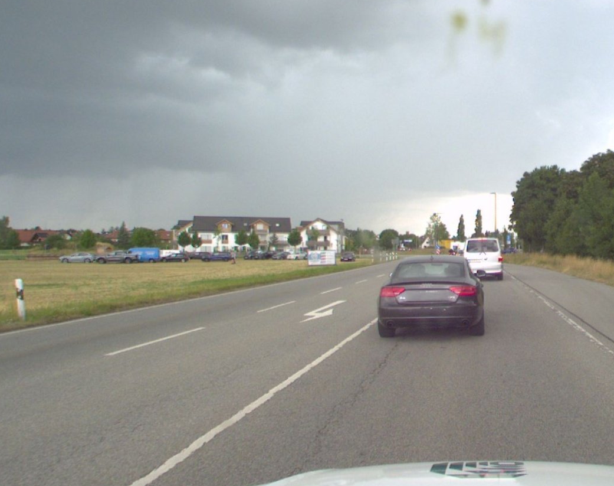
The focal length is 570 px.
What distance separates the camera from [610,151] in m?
63.6

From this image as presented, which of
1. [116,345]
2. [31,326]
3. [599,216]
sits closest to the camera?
[116,345]

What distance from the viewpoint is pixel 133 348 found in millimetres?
10478

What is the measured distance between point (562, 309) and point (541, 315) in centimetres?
131

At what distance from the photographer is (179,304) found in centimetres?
1944

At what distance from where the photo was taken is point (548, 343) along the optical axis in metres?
8.15

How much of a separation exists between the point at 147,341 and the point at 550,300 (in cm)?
987

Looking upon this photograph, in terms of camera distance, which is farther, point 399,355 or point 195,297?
point 195,297

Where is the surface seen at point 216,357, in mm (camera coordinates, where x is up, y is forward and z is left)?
(-1649, 9034, 1193)

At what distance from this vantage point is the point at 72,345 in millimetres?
11622

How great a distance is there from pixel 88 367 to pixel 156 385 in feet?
6.51

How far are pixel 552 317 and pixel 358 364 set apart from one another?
5648 millimetres

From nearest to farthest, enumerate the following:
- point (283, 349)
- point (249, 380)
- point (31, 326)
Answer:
point (249, 380), point (283, 349), point (31, 326)

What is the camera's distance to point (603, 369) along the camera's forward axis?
6296 millimetres

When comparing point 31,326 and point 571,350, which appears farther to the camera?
point 31,326

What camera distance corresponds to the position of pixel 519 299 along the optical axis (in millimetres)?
15458

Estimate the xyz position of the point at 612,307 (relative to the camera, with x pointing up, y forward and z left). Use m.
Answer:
(-1.59, 12.66, -7.41)

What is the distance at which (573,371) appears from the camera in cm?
630

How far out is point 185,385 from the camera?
737 cm

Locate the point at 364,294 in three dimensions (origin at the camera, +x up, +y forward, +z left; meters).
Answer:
(-1.77, 19.99, -2.09)

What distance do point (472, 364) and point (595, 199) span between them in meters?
42.0

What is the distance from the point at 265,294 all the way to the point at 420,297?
45.3 feet

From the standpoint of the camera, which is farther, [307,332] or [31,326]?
[31,326]
